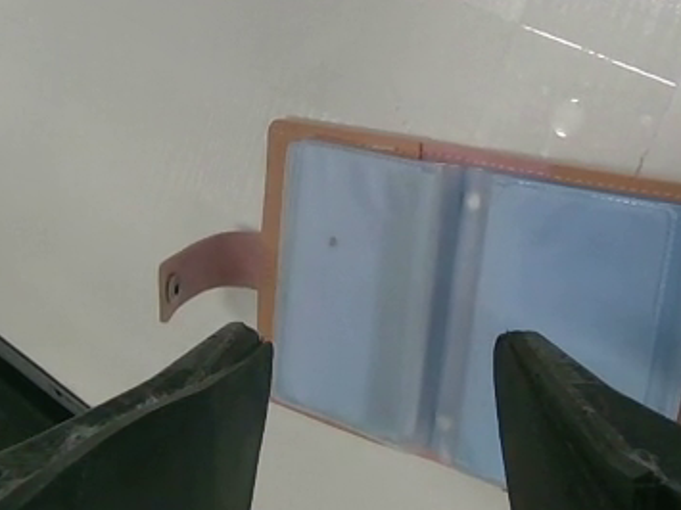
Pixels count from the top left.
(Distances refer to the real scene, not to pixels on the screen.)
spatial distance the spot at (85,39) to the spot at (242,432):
223 millimetres.
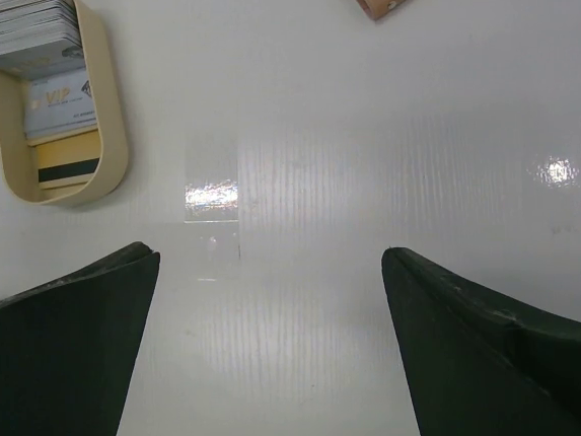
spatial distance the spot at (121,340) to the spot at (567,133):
317 millimetres.
